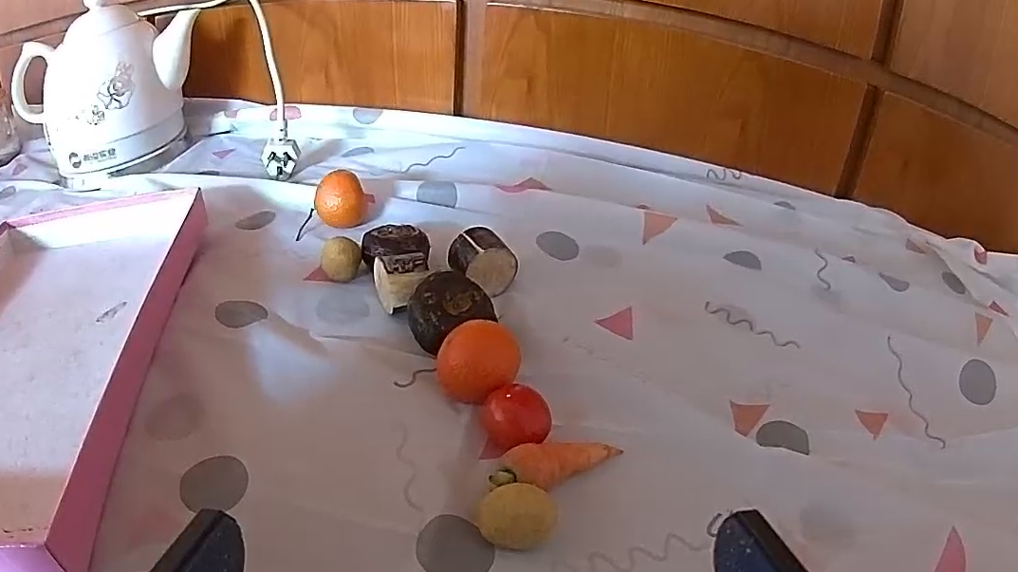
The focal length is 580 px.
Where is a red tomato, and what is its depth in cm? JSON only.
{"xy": [517, 417], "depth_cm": 24.7}
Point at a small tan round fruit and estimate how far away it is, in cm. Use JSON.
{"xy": [340, 258], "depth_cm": 33.7}
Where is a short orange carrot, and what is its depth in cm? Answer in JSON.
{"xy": [566, 461], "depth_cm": 23.8}
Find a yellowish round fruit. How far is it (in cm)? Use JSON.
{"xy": [517, 515], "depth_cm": 20.8}
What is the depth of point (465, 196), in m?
0.417
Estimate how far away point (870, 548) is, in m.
0.208
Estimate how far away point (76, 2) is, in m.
0.519
